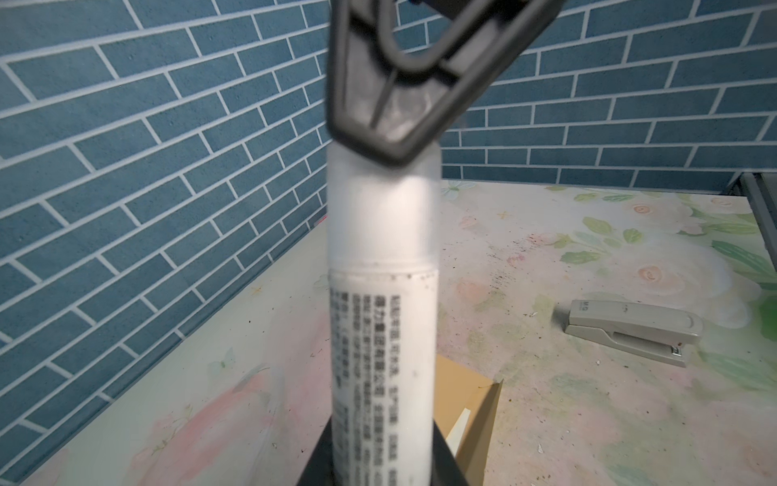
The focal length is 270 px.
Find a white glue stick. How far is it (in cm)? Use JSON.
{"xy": [384, 203], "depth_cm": 5.0}
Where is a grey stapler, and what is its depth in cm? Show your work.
Location: (651, 331)
Opposite edges: (627, 351), (640, 303)
Apparent span = √((640 - 627)² + (351 - 303)²) = 50 px
True span ≈ 4.9 cm
Depth = focal length · true span / apparent span = 270 · 4.9 / 50 = 26.5 cm
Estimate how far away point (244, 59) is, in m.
0.491
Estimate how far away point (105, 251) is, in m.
0.400
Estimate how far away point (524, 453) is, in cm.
25.3
